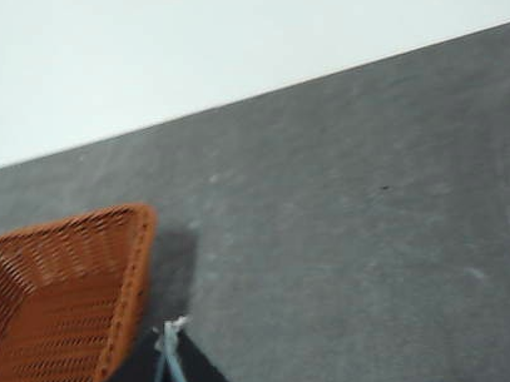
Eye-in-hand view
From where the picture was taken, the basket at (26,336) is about 50.3 cm away.
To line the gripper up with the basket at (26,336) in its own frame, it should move 12.9 cm to the left and 19.5 cm down.
